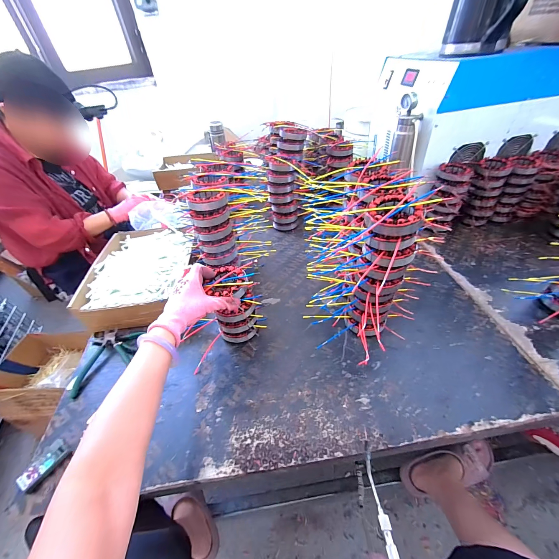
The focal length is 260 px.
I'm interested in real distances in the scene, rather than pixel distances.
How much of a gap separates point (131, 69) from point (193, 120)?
1.362 feet

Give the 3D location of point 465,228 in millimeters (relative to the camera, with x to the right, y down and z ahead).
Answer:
(603, -166, 858)

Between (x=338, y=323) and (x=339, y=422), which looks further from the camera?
(x=338, y=323)

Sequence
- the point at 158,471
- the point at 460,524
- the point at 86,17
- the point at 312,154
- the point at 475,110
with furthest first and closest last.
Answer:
the point at 86,17 > the point at 312,154 > the point at 475,110 > the point at 460,524 > the point at 158,471

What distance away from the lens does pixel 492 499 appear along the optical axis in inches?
30.24

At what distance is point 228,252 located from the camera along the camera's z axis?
631 millimetres

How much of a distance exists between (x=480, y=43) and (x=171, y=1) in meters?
1.559

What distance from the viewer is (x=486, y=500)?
0.768 m

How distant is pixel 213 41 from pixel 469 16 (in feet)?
4.645

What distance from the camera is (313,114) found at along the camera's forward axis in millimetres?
1508

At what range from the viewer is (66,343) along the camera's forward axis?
1043 millimetres

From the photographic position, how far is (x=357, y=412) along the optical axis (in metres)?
0.461

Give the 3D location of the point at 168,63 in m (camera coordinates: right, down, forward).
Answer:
(-0.654, -1.272, 1.561)

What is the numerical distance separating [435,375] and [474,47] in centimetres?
79.7

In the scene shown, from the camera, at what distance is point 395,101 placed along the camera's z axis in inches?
34.06

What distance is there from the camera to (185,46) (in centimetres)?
152.8

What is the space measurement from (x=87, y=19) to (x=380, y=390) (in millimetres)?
2015

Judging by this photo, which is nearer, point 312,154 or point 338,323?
point 338,323

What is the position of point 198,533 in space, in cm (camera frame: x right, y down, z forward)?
(-18.9, 59.4, 61.3)

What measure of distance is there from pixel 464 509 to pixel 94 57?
87.50 inches

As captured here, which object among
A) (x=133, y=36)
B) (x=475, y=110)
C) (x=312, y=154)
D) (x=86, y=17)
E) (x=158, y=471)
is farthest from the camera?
(x=133, y=36)

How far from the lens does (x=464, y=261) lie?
72.7 centimetres
